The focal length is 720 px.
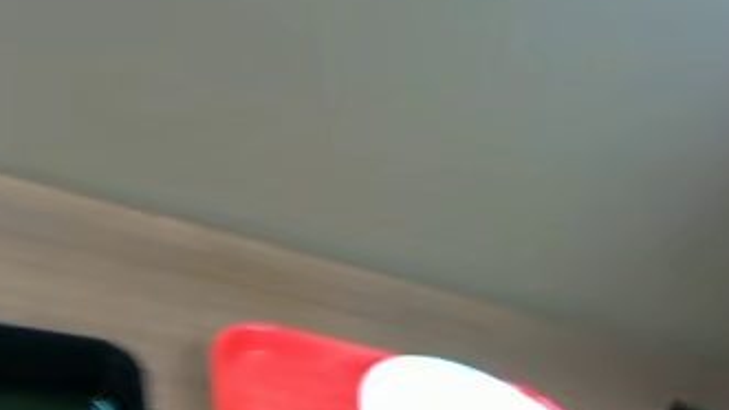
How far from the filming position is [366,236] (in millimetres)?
718

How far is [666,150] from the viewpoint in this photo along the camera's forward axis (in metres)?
0.772

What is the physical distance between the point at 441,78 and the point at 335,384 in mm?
304

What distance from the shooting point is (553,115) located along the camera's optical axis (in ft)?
2.342

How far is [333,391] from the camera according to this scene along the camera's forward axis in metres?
0.495

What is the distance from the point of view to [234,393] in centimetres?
44.4

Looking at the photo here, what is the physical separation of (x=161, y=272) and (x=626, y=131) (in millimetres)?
483

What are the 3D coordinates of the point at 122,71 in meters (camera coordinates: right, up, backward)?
(-0.202, 0.111, -0.577)

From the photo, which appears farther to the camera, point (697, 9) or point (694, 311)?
point (694, 311)

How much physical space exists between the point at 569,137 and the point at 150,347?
466mm

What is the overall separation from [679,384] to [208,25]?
609mm

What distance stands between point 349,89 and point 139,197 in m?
0.212

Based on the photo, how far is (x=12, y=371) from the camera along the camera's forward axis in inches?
13.91

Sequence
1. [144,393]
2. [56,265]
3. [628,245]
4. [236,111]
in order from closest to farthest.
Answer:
[144,393]
[56,265]
[236,111]
[628,245]

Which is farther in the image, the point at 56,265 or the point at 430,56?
the point at 430,56

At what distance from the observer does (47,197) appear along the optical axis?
0.576m

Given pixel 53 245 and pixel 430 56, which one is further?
pixel 430 56

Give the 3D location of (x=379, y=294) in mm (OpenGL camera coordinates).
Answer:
(12, -84, -680)

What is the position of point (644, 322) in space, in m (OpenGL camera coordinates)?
(0.328, -0.139, -0.878)

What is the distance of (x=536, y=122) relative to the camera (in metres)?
0.712

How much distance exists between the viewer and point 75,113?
581mm

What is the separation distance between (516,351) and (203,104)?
369 millimetres

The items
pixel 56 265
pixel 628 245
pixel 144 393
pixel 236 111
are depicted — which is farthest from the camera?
pixel 628 245
